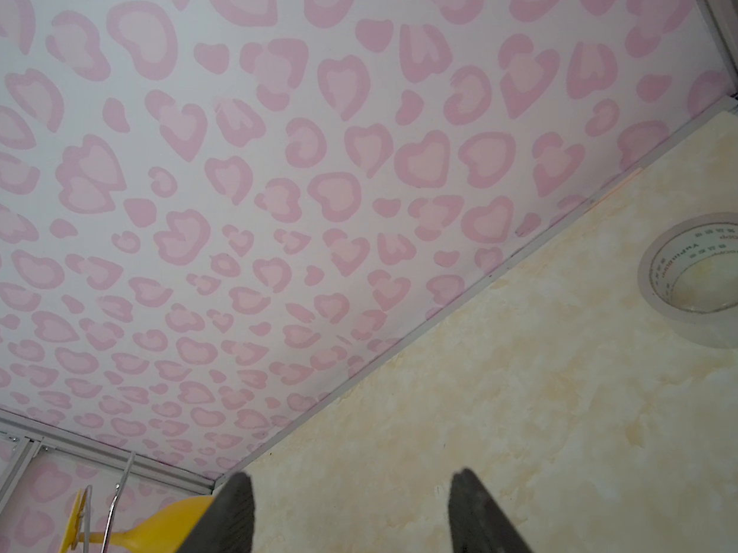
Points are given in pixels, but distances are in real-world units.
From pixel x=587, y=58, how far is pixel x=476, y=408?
Roughly 0.39 m
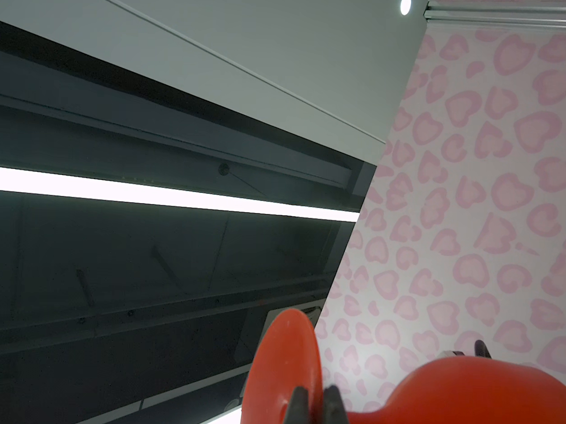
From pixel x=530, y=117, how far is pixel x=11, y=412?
Roughly 3.26 m
